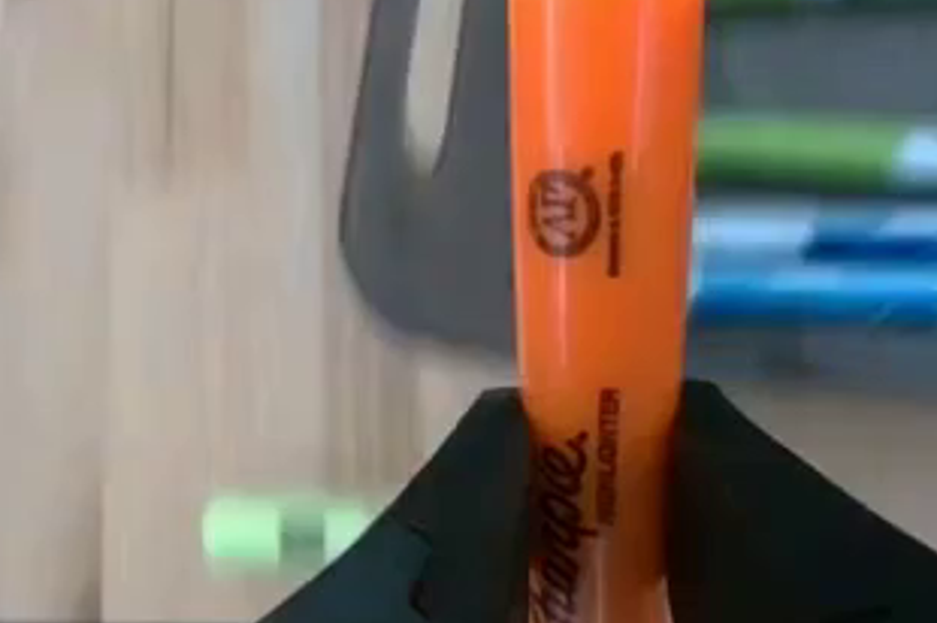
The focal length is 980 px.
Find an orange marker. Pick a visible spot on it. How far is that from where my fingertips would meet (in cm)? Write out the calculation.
Where the fingertips would meet: at (579, 425), depth ≈ 10.9 cm
Orange marker: at (606, 164), depth ≈ 8.2 cm
Forward = object depth - fingertip depth = 8.2 - 10.9 = -2.7 cm
Right of the fingertips ≈ 0.0 cm
Down from the fingertips ≈ -2.6 cm
Distance = sqrt(forward^2 + right^2 + down^2) = sqrt((-2.7)^2 + 0.0^2 + (-2.6)^2) = 3.7 cm
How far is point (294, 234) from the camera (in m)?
0.254
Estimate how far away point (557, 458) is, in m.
0.090
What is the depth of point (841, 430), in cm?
19.5
